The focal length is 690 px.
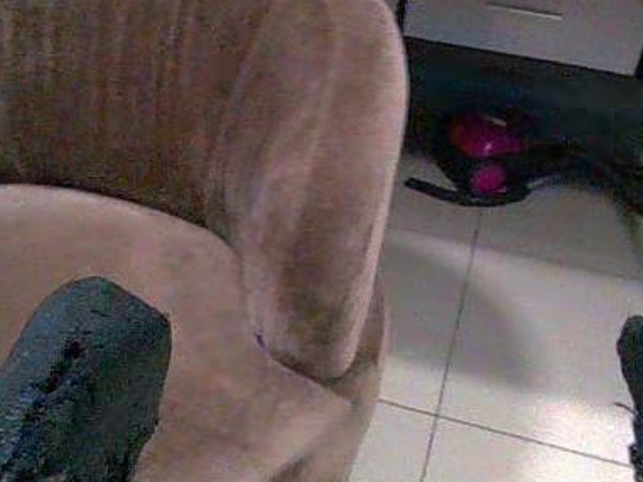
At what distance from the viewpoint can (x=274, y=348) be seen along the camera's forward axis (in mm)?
706

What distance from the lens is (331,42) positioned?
709 mm

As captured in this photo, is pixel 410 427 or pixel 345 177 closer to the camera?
pixel 345 177

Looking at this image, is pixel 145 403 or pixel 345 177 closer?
pixel 145 403

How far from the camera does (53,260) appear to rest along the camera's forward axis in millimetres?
799

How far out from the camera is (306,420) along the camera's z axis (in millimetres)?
678

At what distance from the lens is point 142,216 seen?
3.007ft

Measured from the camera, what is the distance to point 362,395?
2.469 feet

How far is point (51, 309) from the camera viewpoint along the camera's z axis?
0.08 m

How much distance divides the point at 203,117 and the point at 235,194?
0.376 ft

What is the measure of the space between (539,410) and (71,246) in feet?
2.65

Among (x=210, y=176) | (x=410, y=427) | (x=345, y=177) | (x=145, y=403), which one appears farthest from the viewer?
(x=410, y=427)

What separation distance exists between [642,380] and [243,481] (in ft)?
1.86

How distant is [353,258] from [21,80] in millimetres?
567

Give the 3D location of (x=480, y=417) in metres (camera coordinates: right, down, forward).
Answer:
(0.270, 0.301, 1.149)

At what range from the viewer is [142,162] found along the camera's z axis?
91.5cm

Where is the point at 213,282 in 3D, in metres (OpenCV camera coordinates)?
(-0.127, 0.050, 0.811)

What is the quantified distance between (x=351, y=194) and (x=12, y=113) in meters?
0.56

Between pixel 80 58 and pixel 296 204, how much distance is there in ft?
1.44

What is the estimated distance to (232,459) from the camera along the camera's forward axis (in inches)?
24.47

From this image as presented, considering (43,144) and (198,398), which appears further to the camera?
(43,144)

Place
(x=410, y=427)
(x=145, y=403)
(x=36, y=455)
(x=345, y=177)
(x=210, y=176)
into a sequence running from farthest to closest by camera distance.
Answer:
(x=410, y=427) > (x=210, y=176) > (x=345, y=177) > (x=145, y=403) > (x=36, y=455)

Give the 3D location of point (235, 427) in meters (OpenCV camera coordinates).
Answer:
(-0.081, 0.176, 0.643)
